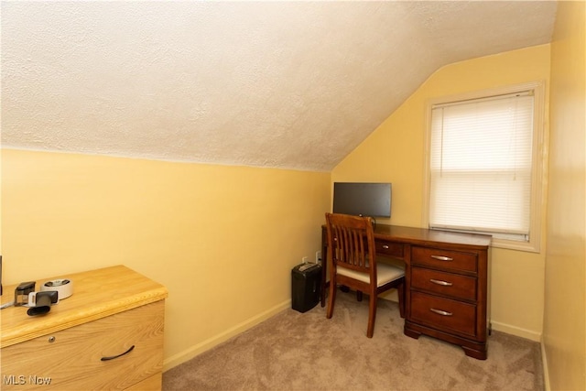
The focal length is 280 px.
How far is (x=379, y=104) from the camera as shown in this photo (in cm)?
251

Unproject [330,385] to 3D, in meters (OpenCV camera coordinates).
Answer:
(0.22, 1.10, 1.62)

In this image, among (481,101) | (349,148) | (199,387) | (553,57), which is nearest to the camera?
(199,387)

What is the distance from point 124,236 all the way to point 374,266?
165cm

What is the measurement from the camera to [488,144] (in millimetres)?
2334

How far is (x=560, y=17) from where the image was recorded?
1539mm

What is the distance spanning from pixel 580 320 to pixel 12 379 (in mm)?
1754

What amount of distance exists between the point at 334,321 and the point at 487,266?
122 centimetres

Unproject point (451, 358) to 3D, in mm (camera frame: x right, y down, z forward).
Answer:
(1069, 1097, 1886)

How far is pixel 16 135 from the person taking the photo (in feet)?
3.76

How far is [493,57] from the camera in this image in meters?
2.31

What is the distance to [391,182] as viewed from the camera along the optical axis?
9.23 ft

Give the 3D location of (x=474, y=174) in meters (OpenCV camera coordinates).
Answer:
(1.55, -0.18, 2.39)

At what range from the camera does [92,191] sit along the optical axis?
1.39 m

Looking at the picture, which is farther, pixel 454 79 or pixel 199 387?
pixel 454 79

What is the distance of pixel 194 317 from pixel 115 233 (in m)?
0.76

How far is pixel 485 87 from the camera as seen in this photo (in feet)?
7.66

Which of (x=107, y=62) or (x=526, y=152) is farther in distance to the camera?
(x=526, y=152)

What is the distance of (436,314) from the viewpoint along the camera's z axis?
2.04 metres

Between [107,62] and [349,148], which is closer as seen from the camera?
[107,62]

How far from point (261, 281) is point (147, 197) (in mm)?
1169

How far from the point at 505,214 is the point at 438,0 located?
1.69 metres

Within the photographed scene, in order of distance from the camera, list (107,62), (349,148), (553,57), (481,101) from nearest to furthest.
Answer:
1. (107,62)
2. (553,57)
3. (481,101)
4. (349,148)
